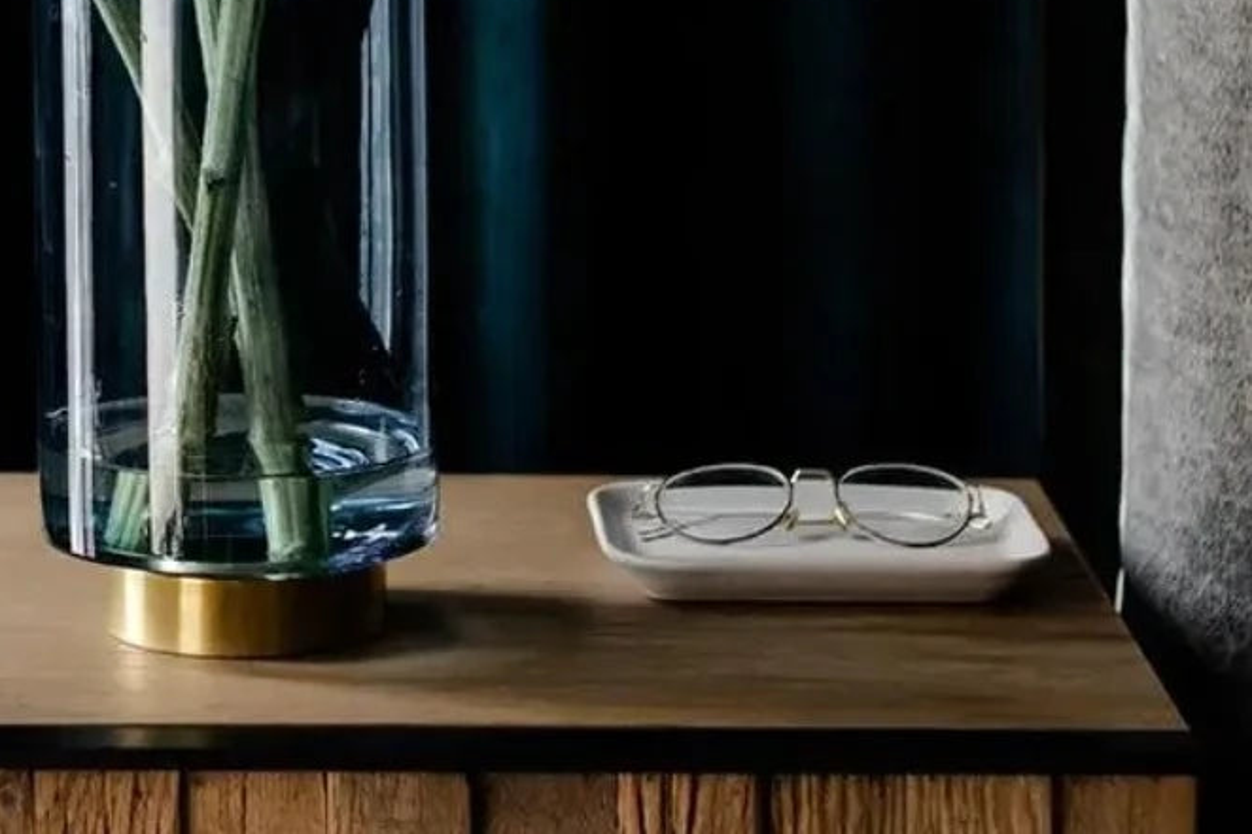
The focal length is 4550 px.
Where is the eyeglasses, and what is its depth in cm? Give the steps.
Pixel: (816, 503)
Edge pixels: (642, 500), (982, 503)
Span in pixels = √((982 - 642)² + (503 - 500)²) = 340 px
Actual span ≈ 13.7 cm
Depth = focal length × actual span / span in pixels = 4550 × 13.7 / 340 = 183.3 cm
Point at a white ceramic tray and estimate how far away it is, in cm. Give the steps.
Pixel: (819, 558)
Edge pixels: (604, 555), (1039, 562)
Span in pixels = √((1039 - 604)² + (562 - 555)²) = 435 px
Actual span ≈ 16.6 cm
Depth = focal length × actual span / span in pixels = 4550 × 16.6 / 435 = 173.6 cm
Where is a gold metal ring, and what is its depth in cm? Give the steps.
Pixel: (246, 613)
Edge pixels: (110, 613), (384, 611)
Span in pixels = √((384 - 110)² + (613 - 611)²) = 274 px
Actual span ≈ 10.1 cm
Depth = focal length × actual span / span in pixels = 4550 × 10.1 / 274 = 167.7 cm
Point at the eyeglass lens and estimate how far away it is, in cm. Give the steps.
Pixel: (723, 502)
Edge pixels: (655, 507), (791, 498)
Span in pixels = √((791 - 655)² + (507 - 498)²) = 136 px
Actual span ≈ 5.5 cm
Depth = focal length × actual span / span in pixels = 4550 × 5.5 / 136 = 184.0 cm
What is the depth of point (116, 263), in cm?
166.9
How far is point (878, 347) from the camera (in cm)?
193.5
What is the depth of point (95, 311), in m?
1.674
